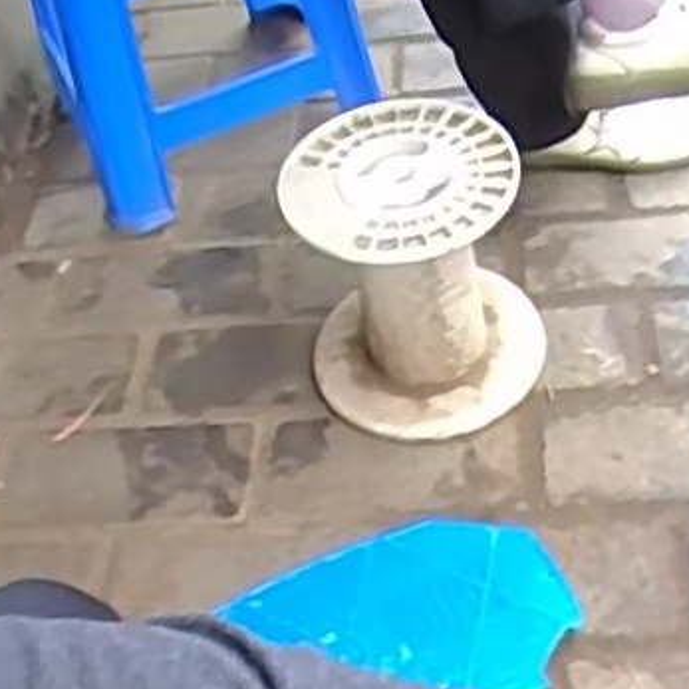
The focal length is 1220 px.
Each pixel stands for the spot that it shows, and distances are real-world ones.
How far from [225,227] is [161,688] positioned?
1.092m

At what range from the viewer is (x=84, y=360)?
1.308m

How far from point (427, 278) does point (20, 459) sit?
0.452 m

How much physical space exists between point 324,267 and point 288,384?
15.5cm

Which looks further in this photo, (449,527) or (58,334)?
(58,334)

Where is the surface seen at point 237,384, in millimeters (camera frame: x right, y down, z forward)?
(-106, 39, 1225)

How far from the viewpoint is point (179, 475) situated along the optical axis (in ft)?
3.801

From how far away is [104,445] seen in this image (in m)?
1.206

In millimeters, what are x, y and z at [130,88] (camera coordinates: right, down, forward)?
(-245, -294, 1393)

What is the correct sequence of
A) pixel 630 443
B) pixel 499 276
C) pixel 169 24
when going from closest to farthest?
1. pixel 630 443
2. pixel 499 276
3. pixel 169 24

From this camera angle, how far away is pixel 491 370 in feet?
3.821

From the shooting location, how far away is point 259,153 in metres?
1.458

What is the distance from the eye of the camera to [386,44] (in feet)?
5.407

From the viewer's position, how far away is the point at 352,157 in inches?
41.69

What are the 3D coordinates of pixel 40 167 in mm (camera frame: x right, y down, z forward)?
(-400, -234, 1620)

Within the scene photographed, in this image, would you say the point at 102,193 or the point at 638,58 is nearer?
the point at 638,58

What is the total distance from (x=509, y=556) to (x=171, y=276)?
542mm

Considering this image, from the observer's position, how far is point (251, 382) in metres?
1.217

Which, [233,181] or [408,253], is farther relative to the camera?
[233,181]

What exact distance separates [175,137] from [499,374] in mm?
475

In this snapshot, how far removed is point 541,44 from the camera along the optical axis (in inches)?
46.73

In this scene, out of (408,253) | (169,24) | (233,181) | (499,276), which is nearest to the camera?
(408,253)

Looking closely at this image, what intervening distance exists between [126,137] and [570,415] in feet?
2.048
